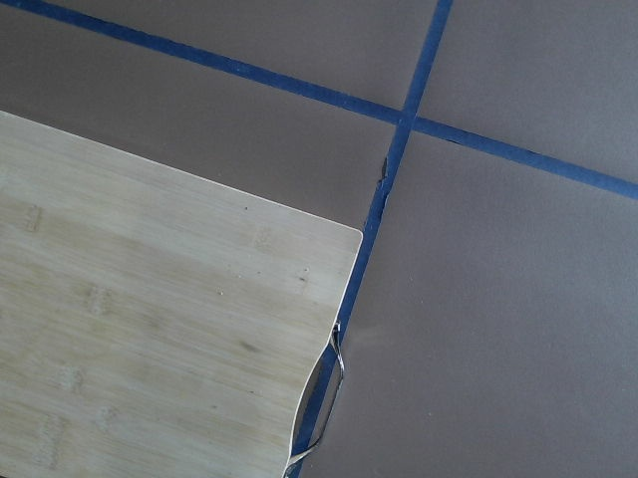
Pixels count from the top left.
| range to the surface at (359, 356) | 0.326 meters |
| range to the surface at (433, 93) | 0.323 meters |
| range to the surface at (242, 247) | 0.318 meters |
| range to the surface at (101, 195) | 0.319 meters |
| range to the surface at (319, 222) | 0.318 meters |
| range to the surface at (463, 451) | 0.326 meters |
